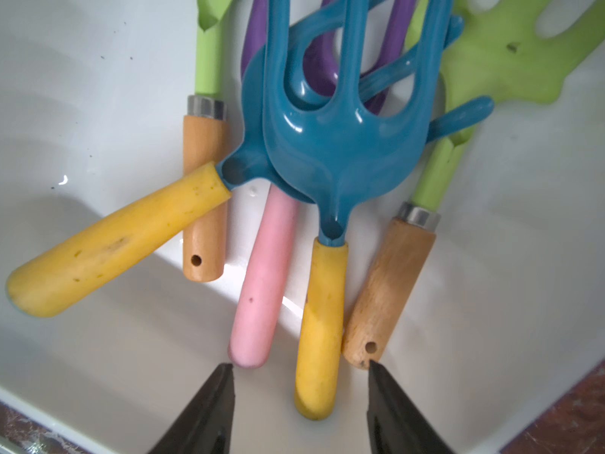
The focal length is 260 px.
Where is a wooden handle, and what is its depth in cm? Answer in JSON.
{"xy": [387, 290], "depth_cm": 12.9}
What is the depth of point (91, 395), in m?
0.118
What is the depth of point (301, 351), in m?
0.141
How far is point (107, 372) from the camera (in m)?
0.128
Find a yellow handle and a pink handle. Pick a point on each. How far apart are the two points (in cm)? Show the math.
Yellow handle: at (320, 321), depth ~ 12.9 cm
Pink handle: at (261, 297), depth ~ 13.6 cm
Difference across the image ~ 3.2 cm
Depth difference = 13.6 - 12.9 = 0.7 cm
Straight-line distance = sqrt(difference across the image**2 + depth difference**2) = sqrt(3.2**2 + 0.7**2) = 3.3 cm
